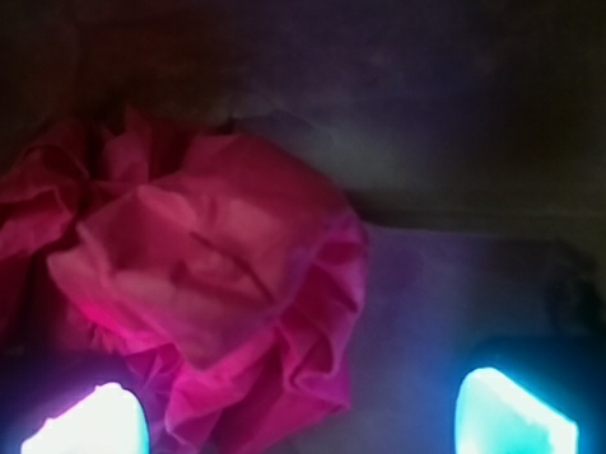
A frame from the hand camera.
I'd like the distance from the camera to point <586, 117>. 3.7 inches.
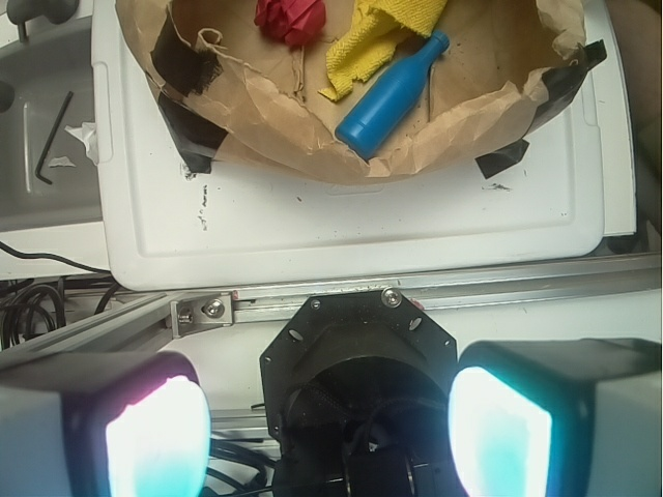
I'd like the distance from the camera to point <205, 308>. 11.5 inches.
